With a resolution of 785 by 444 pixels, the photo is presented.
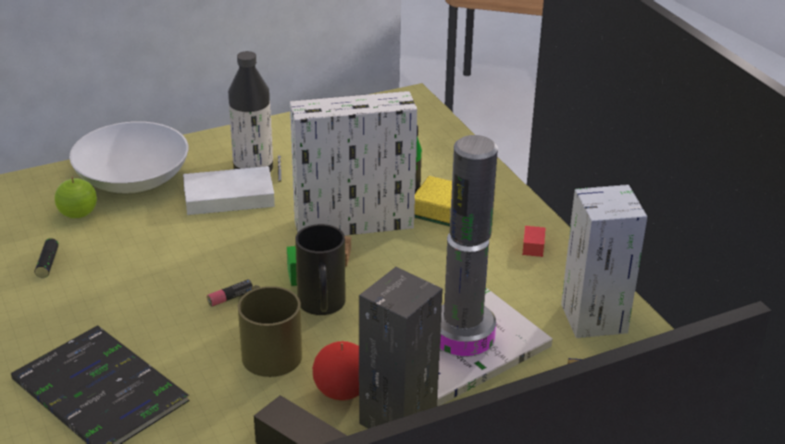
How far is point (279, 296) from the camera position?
1588mm

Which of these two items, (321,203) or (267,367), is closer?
(267,367)

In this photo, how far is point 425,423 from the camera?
4.285 ft

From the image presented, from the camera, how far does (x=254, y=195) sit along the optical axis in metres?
1.870

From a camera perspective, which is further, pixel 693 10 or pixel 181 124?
pixel 693 10

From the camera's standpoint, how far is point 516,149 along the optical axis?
12.294 feet

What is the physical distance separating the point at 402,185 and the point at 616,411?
1.697ft

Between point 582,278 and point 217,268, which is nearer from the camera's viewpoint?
point 582,278

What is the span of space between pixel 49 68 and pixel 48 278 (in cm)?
45.6

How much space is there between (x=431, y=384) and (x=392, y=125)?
17.05 inches

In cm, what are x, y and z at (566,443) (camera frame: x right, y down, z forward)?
(20.8, 26.4, 143.6)

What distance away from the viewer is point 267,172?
6.311ft

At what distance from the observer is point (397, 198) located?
1808 millimetres

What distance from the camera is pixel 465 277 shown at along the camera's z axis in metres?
1.521

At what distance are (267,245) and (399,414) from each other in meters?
0.460

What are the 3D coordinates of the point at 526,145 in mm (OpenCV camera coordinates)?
(418, -239, 3766)

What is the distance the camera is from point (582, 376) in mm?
1380
